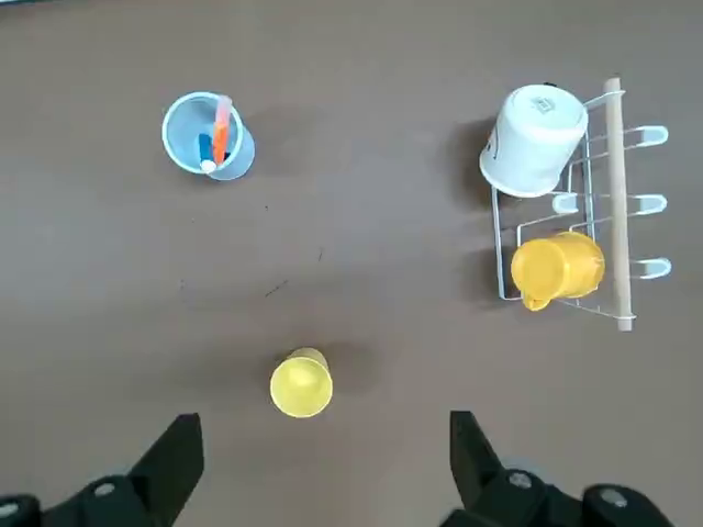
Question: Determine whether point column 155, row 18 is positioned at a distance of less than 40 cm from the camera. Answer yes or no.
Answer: No

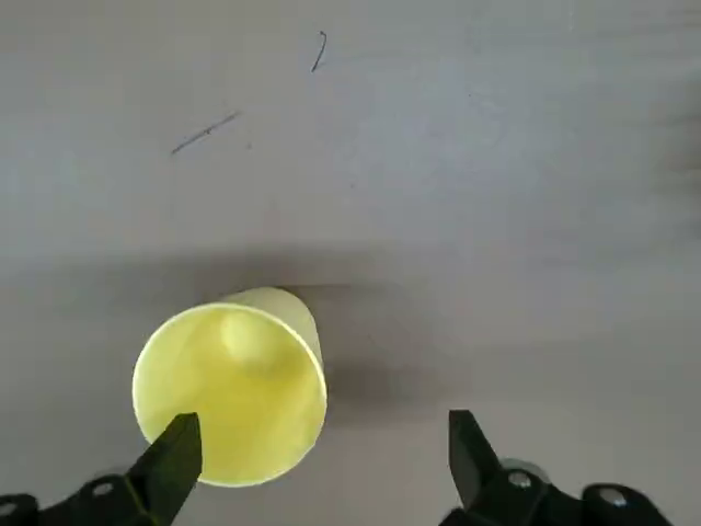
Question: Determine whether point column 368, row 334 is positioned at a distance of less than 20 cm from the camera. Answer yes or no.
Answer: No

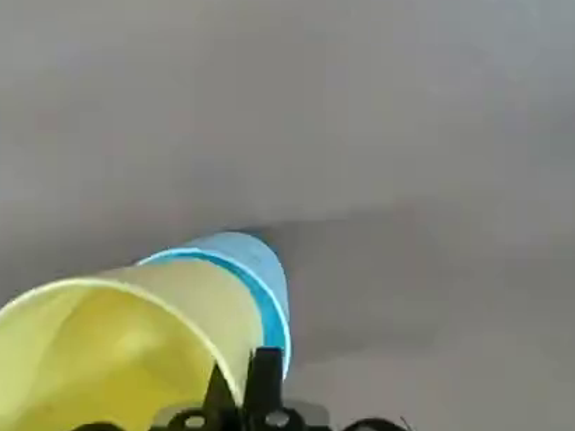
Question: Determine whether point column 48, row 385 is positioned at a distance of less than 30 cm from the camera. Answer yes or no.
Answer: Yes

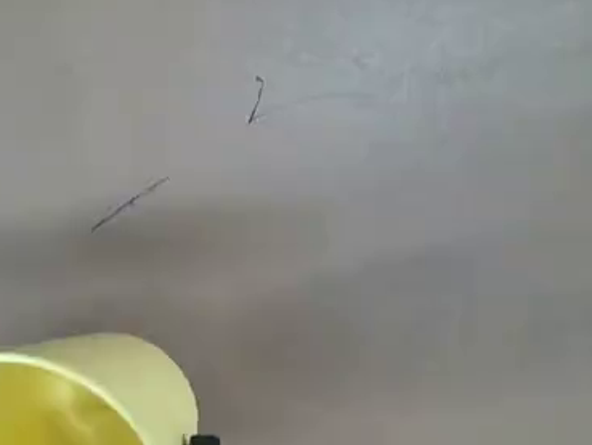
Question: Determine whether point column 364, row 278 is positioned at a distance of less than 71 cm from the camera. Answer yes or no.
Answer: Yes

